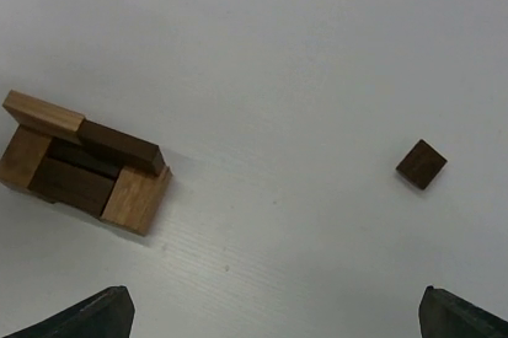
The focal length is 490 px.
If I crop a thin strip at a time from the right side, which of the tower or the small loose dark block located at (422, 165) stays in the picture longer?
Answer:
The tower.
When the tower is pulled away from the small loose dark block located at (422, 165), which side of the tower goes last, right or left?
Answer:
Right.
